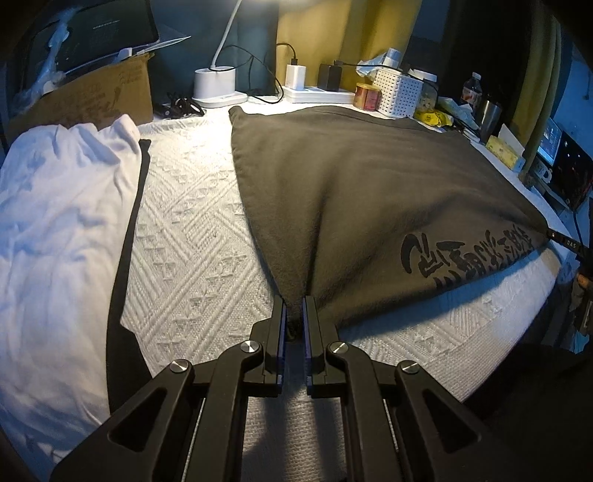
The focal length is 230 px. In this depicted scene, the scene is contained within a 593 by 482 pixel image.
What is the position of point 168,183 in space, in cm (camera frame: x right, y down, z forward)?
(-12.5, -6.1, 19.5)

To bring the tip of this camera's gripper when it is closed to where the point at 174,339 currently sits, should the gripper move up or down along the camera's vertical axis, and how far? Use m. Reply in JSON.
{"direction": "down", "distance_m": 0.019}

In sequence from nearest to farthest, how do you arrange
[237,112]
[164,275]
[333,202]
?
[164,275] < [333,202] < [237,112]

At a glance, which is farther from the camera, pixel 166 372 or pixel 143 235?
pixel 143 235

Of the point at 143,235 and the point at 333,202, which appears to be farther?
the point at 333,202

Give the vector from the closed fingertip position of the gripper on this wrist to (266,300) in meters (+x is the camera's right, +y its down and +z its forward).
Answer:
(-0.018, -0.001, 0.007)

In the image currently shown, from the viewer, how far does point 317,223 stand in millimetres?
169

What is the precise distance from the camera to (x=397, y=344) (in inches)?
4.94

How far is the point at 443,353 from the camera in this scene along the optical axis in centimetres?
12.0

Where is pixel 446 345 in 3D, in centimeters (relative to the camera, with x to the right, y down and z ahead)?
(10.6, 7.0, 12.4)

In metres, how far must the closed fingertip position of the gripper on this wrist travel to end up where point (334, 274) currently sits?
0.03

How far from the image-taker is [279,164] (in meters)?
0.22

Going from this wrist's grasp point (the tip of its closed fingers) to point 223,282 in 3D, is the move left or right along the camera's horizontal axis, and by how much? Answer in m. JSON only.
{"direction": "left", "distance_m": 0.046}

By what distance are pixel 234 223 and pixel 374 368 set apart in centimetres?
14.3

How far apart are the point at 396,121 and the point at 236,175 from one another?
352 millimetres

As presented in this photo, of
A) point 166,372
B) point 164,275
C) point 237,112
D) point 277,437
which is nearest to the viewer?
point 166,372

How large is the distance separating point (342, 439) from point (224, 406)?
0.270 ft

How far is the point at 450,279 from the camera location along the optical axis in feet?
0.49

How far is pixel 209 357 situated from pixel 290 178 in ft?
0.53

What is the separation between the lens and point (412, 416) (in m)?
0.04

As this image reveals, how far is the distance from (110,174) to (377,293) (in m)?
0.27

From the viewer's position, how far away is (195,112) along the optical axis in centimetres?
31.4

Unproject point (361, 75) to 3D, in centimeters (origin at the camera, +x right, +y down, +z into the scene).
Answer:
(16.1, -41.5, 42.9)

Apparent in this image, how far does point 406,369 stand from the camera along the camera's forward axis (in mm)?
62

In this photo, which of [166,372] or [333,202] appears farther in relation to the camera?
[333,202]

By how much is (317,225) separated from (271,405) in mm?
123

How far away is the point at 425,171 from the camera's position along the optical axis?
0.875ft
